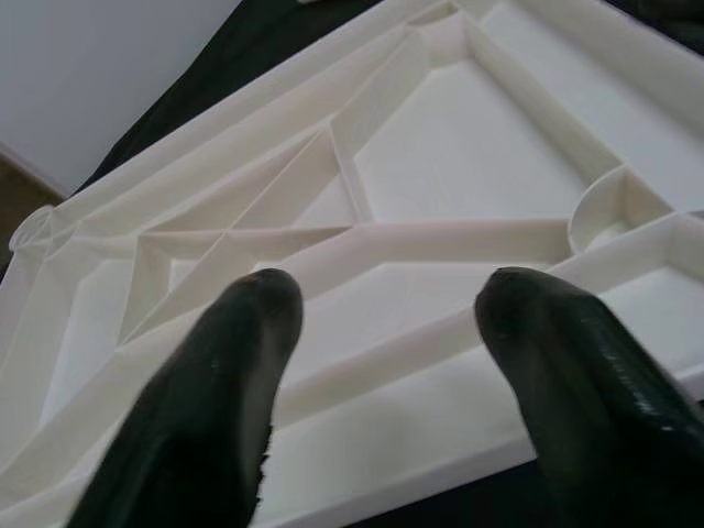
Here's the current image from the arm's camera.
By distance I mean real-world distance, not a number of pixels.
Prompt: Estimate the distance that separates the spot at (612, 373) and the spot at (45, 132). Roughly is fine. Reply in plain English.
Response: I get 28 inches.

Prompt: Estimate the distance that separates the spot at (385, 213) and the spot at (108, 180). Roughly is fine. Reply in plain English.
Response: I get 9 inches.

Prompt: Estimate the distance that separates the spot at (587, 367) and the spot at (635, 113). Roughly is fine. Reply in plain English.
Response: I get 8 inches.

Prompt: Is the spot at (624, 184) located more distant from the camera compared to the spot at (108, 180)? Answer yes or no.
Response: No

Prompt: When you look at this picture and think about how far things are from the camera, which would you say is nearer, the spot at (45, 132) or the spot at (385, 213)? Reply in plain English.
Response: The spot at (385, 213), it seems.

Prompt: Can you tell if the spot at (612, 373) is closer to the camera than the spot at (635, 113)? Answer yes or no.
Response: Yes

Prompt: Is the spot at (587, 367) more distant from the camera than 1 inch? Answer yes or no.
Response: Yes

